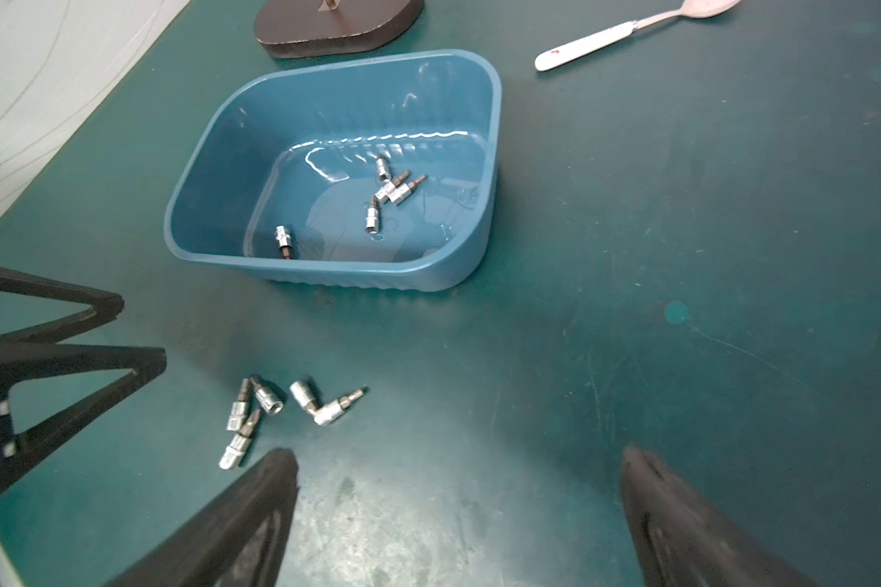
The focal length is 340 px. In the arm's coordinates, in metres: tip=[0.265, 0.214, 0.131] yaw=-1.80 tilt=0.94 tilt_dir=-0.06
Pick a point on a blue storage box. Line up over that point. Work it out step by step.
Blue storage box: at (282, 162)
Spot straight below the gripper: (503, 468)
Gap right in the image: about -0.201 m
Gap up in the image: about 0.253 m
Image right, in the arm's axes = (cos(yaw), sin(yaw)) = (cos(-1.80), sin(-1.80)) = (-0.227, -0.974)
Image up, in the arm's axes = (-sin(yaw), cos(yaw)) = (0.974, -0.227)
Move = gap right * image right + gap up * image up = -0.201 * (-0.227, -0.974) + 0.253 * (0.974, -0.227) = (0.292, 0.138) m
New position = tip + move = (0.265, 0.214) + (0.292, 0.138) = (0.557, 0.352) m
Length of the move = sqrt(0.292^2 + 0.138^2) = 0.323 m
Lined up before moving (within 0.02 m)? 0.323 >= 0.02, so no
